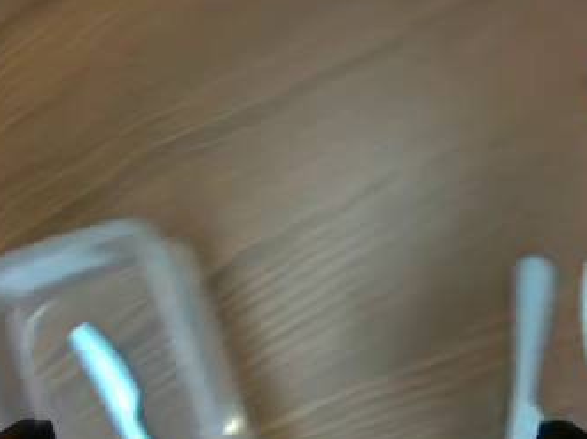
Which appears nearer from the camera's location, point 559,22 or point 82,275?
point 559,22

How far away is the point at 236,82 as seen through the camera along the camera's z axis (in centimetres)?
43.1

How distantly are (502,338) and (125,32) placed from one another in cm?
35.9

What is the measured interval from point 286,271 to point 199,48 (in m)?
0.181

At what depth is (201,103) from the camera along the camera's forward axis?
0.435m

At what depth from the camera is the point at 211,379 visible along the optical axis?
41.8cm

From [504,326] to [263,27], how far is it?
274 millimetres

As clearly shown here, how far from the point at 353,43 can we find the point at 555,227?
0.189 metres

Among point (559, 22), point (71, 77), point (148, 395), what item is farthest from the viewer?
point (71, 77)

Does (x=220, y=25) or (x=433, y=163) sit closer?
(x=433, y=163)

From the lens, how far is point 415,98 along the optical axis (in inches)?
16.03

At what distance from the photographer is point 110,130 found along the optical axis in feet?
1.466

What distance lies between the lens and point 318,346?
0.407 metres

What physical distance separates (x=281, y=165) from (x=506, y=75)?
0.167 m

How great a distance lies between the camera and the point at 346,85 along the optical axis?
0.417 metres

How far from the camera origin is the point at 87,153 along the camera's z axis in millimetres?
449

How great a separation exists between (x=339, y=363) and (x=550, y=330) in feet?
0.468

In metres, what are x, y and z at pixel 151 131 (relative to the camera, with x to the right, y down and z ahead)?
(-0.108, -0.067, 0.441)

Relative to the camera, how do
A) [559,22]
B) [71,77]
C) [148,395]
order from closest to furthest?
[559,22] → [148,395] → [71,77]

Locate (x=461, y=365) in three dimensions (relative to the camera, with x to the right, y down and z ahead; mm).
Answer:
(114, 100, 389)

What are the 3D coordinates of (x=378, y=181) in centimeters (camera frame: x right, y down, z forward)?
(6.0, -2.6, 40.8)

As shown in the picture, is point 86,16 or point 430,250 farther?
point 86,16

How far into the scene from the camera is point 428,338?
1.292ft
